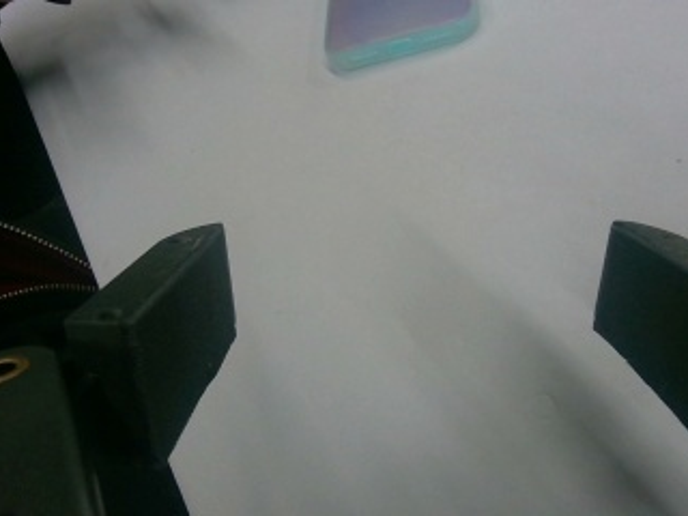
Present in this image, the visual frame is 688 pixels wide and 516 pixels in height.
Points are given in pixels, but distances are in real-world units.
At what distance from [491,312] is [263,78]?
0.179m

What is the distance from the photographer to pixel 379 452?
132 millimetres

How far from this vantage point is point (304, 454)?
14.1 centimetres

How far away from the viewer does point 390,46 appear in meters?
0.216

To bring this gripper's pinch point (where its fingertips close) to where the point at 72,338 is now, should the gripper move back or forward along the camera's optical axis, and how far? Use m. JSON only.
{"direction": "back", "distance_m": 0.043}

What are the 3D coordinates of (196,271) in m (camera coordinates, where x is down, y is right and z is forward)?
(0.002, -0.026, 0.085)

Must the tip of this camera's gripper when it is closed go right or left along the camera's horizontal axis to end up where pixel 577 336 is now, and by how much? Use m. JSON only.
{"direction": "right", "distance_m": 0.047}

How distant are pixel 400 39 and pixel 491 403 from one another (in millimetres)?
166

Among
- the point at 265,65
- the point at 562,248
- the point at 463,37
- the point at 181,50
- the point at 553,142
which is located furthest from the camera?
the point at 181,50

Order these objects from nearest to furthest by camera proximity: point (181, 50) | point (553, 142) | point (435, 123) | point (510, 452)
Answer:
point (510, 452) < point (553, 142) < point (435, 123) < point (181, 50)

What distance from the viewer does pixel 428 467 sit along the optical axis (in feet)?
0.410

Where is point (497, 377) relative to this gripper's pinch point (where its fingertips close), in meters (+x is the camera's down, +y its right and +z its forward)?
(0.027, 0.025, 0.018)

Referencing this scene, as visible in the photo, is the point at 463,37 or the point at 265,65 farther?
the point at 265,65

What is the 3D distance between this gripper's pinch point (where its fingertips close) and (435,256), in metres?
0.048

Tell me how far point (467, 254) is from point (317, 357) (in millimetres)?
60

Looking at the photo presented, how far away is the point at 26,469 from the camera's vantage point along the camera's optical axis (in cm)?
5.1

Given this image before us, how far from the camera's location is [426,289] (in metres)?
0.152

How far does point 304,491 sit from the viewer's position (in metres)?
0.136

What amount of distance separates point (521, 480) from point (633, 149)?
0.110 meters

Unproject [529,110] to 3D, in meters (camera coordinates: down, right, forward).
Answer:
(-0.056, 0.071, 0.172)

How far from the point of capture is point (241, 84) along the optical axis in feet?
0.833

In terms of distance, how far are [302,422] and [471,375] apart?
5.5 centimetres

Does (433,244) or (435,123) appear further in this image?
(435,123)

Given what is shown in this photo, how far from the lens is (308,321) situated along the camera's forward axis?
0.538ft

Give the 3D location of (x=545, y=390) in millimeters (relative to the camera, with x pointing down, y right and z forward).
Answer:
(36, 54, 122)

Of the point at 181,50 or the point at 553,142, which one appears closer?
the point at 553,142

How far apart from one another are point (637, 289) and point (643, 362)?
0.54 inches
